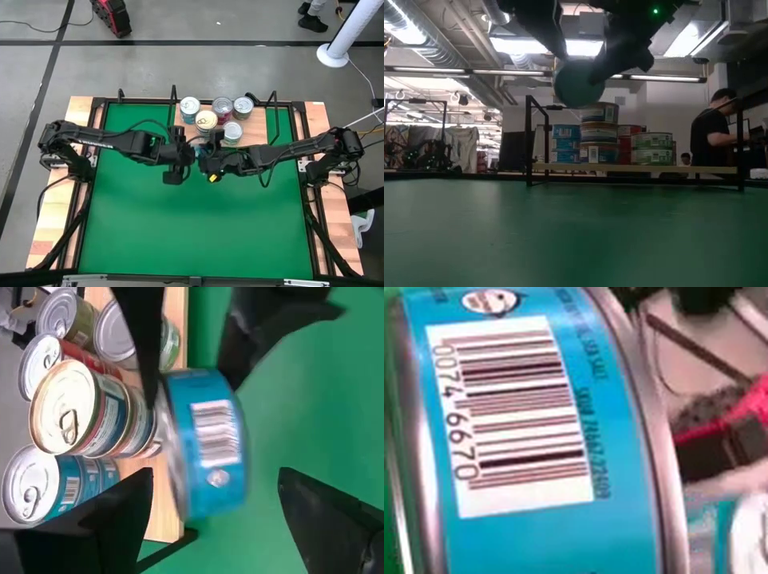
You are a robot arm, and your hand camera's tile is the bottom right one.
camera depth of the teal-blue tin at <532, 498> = 3 inches
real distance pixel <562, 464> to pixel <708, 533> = 8 inches
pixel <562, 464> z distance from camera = 3 inches
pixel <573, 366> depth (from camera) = 3 inches
